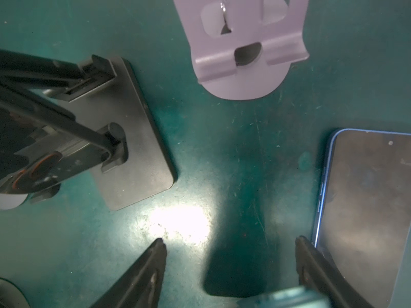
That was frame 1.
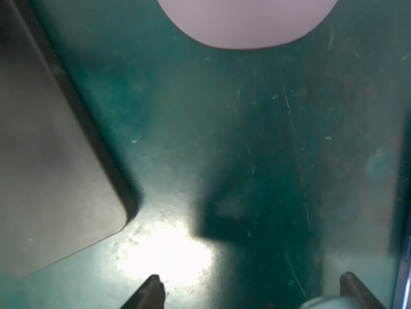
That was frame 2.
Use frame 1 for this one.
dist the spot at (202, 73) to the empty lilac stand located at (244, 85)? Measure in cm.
Just about 6 centimeters.
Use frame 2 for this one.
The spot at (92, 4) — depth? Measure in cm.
Around 11 centimeters.
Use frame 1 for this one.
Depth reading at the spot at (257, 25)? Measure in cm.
Close to 8 centimeters.
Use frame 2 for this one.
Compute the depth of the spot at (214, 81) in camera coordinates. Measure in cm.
Estimated at 10 centimeters.
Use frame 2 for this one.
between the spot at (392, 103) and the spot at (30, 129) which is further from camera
Looks like the spot at (30, 129).
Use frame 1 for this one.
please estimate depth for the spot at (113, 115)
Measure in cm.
Estimated at 16 centimeters.
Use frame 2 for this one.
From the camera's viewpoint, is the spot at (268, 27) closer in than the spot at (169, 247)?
Yes.
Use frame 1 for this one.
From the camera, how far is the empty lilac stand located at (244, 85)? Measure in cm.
The camera is 14 centimeters from the empty lilac stand located at (244, 85).
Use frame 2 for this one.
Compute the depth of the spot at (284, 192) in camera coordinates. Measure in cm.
Estimated at 10 centimeters.
